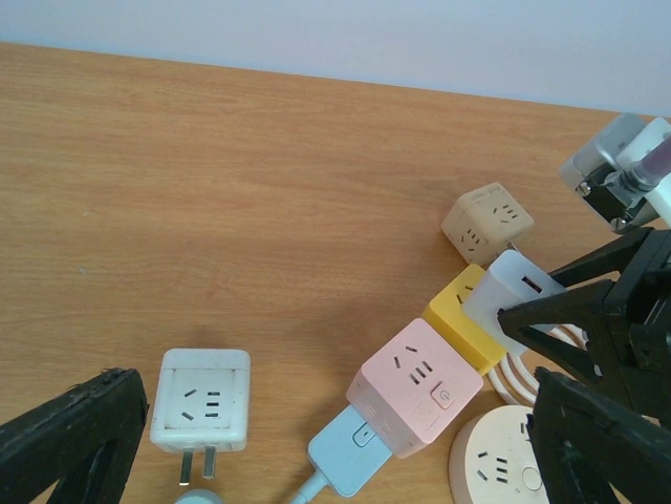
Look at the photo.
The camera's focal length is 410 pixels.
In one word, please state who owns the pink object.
Unknown

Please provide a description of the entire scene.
Several power adapters and socket cubes in white, beige, yellow, pink and light blue rest on a wood-grained surface, most of them towards the right. Black gripper fingers are visible at the lower left and lower right, and another black gripper at the right is at a white adapter. A pale surface is visible along the top of the picture.

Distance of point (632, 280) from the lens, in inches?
7.1

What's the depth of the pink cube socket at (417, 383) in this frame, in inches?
9.9

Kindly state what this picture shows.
The picture shows an assortment of coloured electrical adapters and sockets on a wood-grained surface, with black robotic grippers around them.

